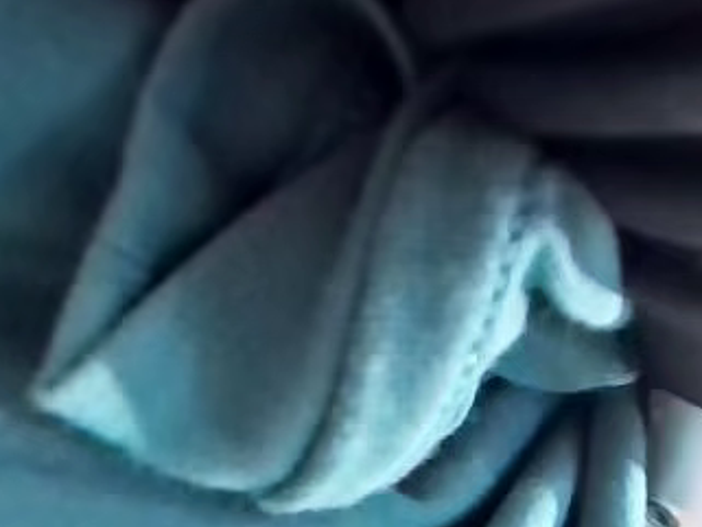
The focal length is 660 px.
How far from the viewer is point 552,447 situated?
8.2 cm

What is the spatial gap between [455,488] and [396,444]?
0.037ft

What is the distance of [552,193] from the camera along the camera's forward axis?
0.080 meters

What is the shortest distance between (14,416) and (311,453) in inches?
1.64

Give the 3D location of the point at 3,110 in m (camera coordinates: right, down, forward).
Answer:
(-0.043, -0.019, 0.091)

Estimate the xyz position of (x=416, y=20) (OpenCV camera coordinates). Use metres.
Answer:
(0.009, -0.031, 0.089)

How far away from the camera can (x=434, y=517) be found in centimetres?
7.4

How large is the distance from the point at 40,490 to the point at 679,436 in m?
0.085

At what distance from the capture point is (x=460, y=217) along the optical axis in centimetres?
8.2

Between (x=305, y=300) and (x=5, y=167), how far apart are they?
42mm

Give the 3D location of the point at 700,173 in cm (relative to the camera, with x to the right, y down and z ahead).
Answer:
(4.1, -1.0, 7.5)

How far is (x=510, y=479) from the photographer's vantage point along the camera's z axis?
0.260 ft

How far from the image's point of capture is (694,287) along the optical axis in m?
0.078

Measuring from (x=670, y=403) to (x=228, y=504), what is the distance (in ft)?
0.192

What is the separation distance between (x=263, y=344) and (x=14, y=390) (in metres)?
0.033

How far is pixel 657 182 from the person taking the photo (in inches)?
3.06

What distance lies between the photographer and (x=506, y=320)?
2.94 inches

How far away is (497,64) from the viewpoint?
0.279 ft
